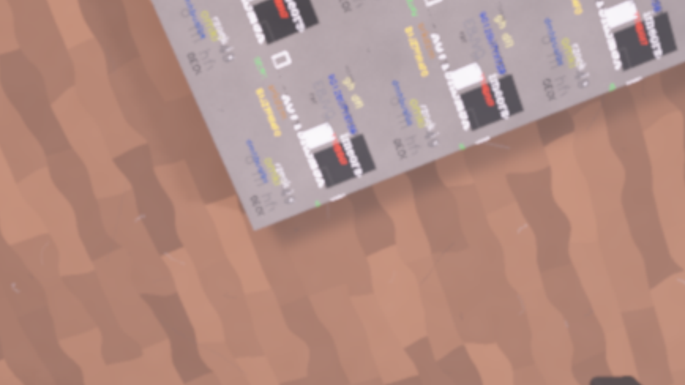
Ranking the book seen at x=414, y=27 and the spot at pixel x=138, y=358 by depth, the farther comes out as the spot at pixel x=138, y=358.
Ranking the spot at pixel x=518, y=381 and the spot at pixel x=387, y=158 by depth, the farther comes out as the spot at pixel x=518, y=381.
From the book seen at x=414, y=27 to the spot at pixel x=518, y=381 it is 177 mm.
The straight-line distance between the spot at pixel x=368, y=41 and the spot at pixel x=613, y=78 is 101 mm.
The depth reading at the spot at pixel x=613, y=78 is 314 mm.
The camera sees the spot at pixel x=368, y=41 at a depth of 303 mm.
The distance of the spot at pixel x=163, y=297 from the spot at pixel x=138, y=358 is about 34 mm.
